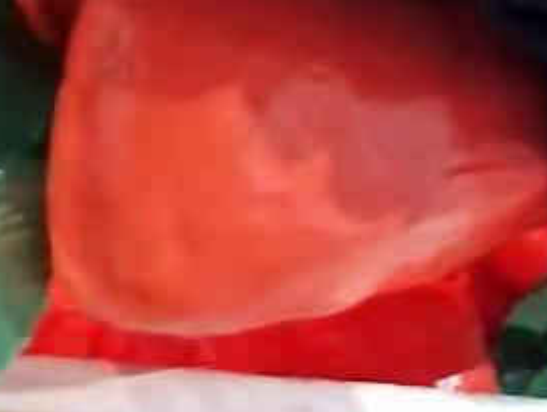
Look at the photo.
Depth estimate for the carrot located at column 277, row 144, please.
7.6 cm
What depth would a depth sensor at the camera report for the surface at column 29, row 142?
7.4 cm
Could you estimate how far the surface at column 158, row 186 is from the camera?
7.5 cm
Give me the range from the camera to the surface at column 481, row 410.
6.4 cm
Not the pixel distance, the real one: how far is the carrot located at column 277, row 144 from the surface at column 107, row 39?
2.5 cm
